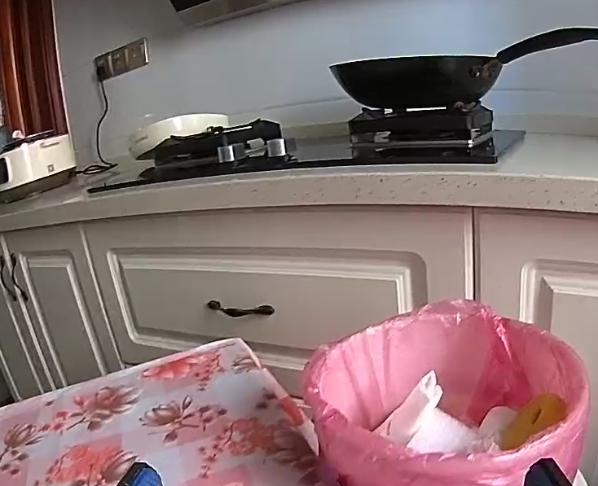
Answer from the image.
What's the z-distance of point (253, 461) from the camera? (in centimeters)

42.2

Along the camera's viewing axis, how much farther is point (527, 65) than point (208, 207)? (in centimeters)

23.8

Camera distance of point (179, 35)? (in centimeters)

139.4

